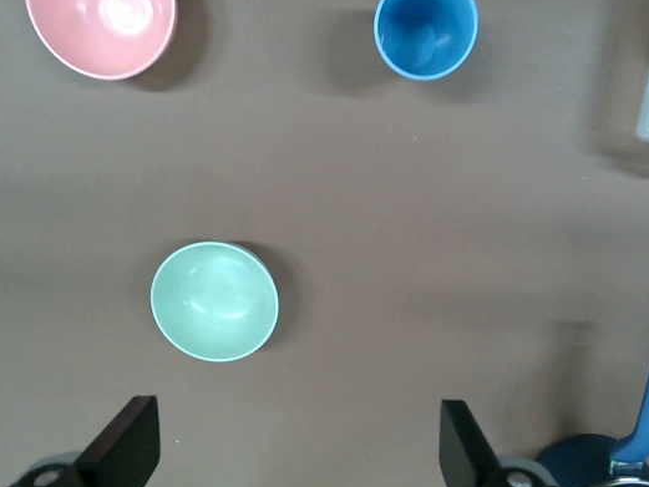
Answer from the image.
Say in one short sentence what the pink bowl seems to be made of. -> It seems to be made of smooth, glossy plastic.
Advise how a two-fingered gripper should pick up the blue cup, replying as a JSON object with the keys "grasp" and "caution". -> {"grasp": "Lower one finger inside the cup and keep the other outside, then pinch the wall at the rim.", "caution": "Close gently so the cup doesn't tip or slip."}
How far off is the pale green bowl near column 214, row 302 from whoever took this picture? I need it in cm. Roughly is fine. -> Relative to the camera, the pale green bowl near column 214, row 302 sits at a depth of 55 centimeters.
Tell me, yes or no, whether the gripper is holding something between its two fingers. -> No, nothing is between them.
